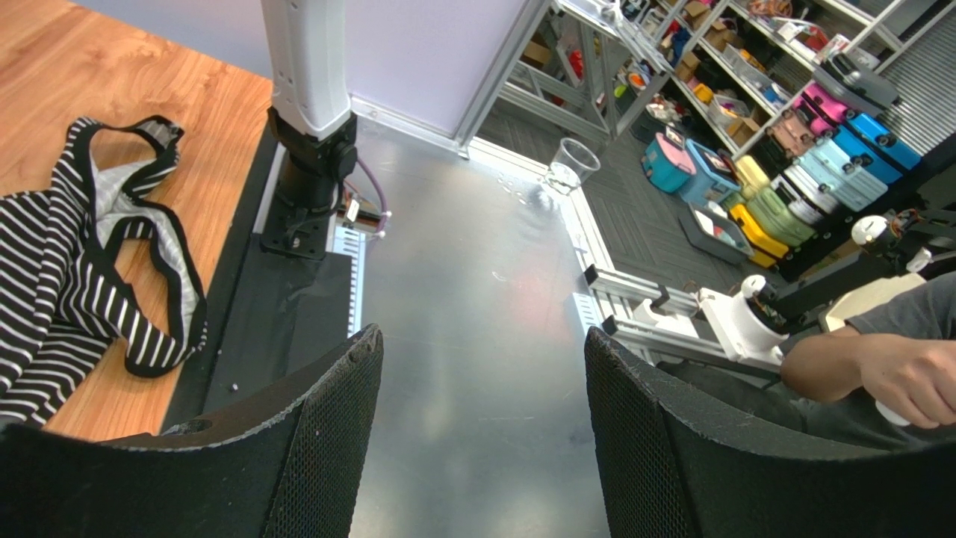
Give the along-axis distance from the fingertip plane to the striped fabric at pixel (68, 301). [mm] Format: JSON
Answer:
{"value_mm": 137}
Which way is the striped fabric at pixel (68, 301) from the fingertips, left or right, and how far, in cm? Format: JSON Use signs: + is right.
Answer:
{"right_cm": -32.3}
